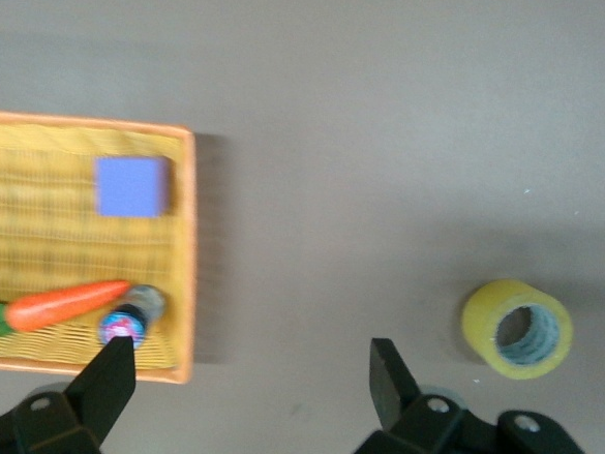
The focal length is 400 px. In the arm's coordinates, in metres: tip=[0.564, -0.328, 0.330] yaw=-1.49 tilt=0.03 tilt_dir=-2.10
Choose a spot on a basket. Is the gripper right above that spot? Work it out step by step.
Basket: pixel (31, 236)
Going straight down, the gripper lands at: (261, 232)
Offset right in the picture ≈ -0.280 m
Offset up in the picture ≈ 0.002 m
Picture right, in the arm's axes = (cos(yaw), sin(yaw)) = (cos(-1.49), sin(-1.49)) = (0.081, -0.997)
Picture up, in the arm's axes = (-sin(yaw), cos(yaw)) = (0.997, 0.081)
Move = offset right · picture right + offset up · picture up = -0.280 · (0.081, -0.997) + 0.002 · (0.997, 0.081) = (-0.021, 0.279) m
New position = tip + move = (0.564, -0.328) + (-0.021, 0.279) = (0.543, -0.049) m
Distance to move = √((-0.021)² + 0.279²) = 0.280 m
Lined up (within 0.02 m)? 0.280 ≥ 0.02, so no
